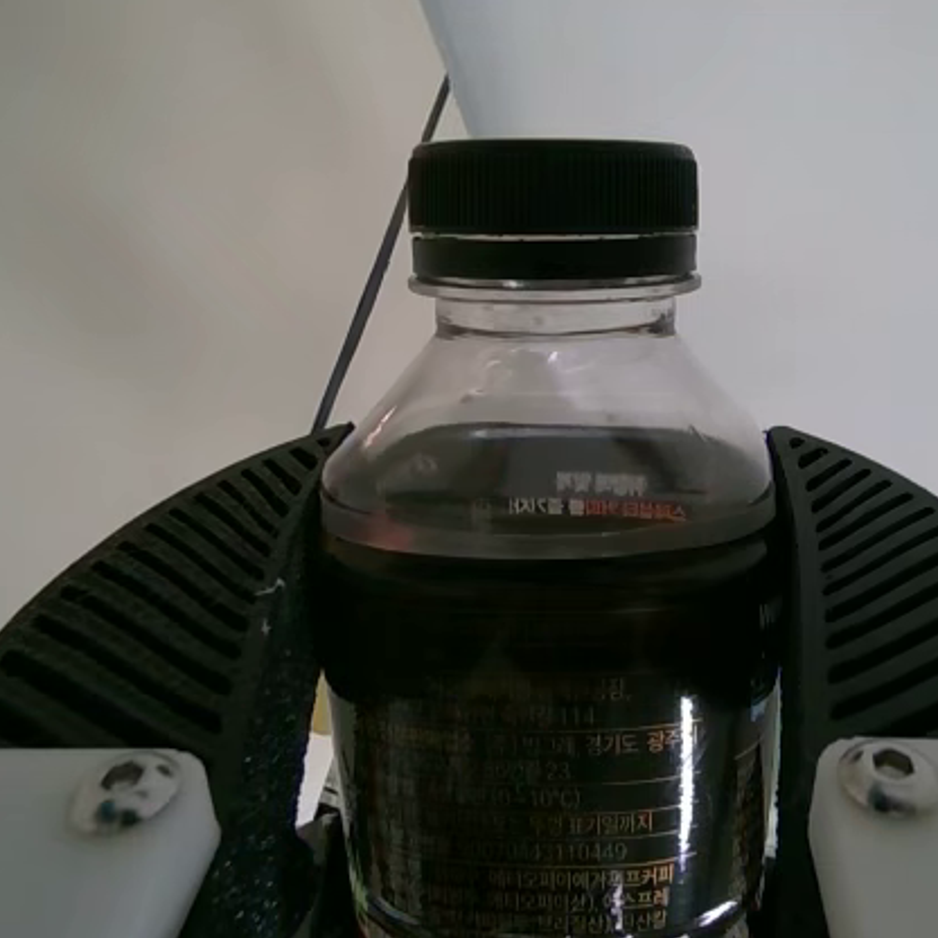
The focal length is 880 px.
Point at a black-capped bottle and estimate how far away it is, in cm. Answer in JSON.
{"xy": [544, 693], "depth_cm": 9.3}
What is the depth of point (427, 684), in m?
0.095
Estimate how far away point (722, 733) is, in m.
0.100
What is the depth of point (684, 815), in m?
0.099
